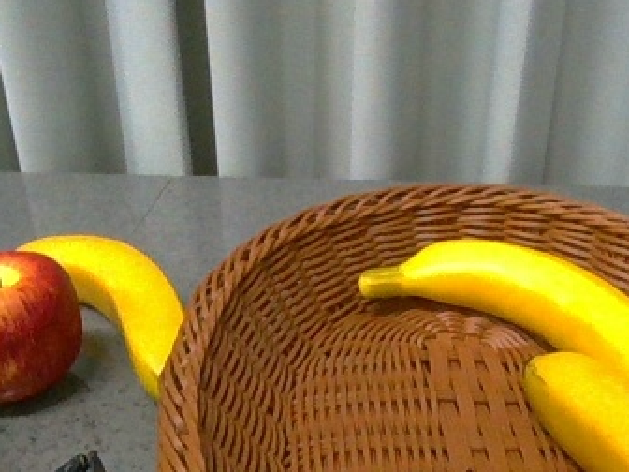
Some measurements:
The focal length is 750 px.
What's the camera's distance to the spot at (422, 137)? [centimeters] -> 66.0 centimeters
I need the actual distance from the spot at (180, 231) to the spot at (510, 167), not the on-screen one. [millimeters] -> 292 millimeters
